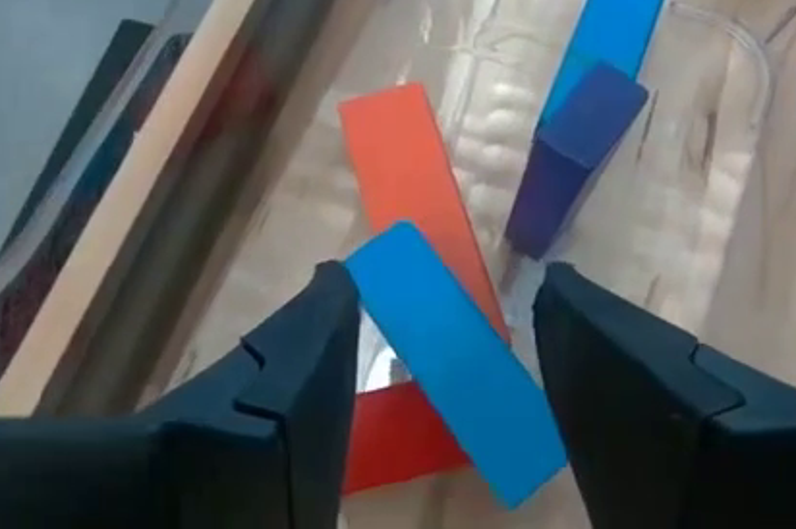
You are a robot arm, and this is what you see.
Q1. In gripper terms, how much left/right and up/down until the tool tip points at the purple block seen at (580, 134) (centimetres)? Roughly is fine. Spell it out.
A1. Right by three centimetres, up by two centimetres

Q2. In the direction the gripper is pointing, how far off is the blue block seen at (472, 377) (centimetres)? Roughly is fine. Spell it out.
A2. Four centimetres

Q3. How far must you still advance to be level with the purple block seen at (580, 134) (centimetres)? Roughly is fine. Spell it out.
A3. Three centimetres

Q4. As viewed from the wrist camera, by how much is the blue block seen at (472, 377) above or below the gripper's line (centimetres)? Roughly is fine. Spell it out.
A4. Down by five centimetres

